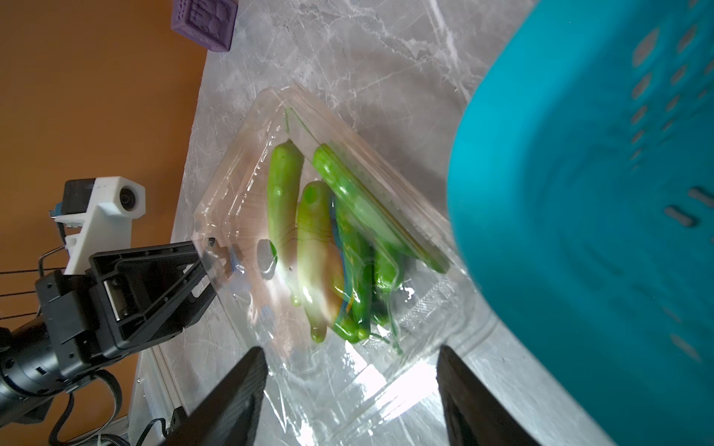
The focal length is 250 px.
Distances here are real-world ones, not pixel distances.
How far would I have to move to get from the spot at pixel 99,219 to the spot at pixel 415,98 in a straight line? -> 0.268 m
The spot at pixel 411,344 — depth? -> 0.167 m
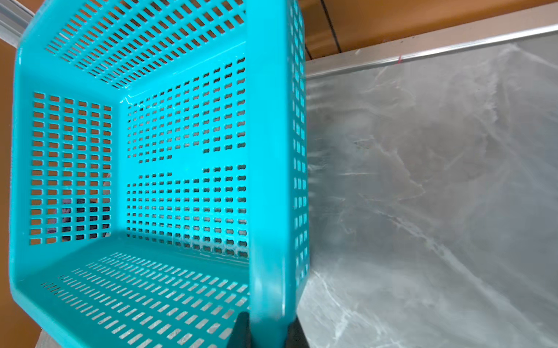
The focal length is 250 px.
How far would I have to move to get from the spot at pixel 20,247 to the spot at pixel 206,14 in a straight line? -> 0.246 m
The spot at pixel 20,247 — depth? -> 0.205 m
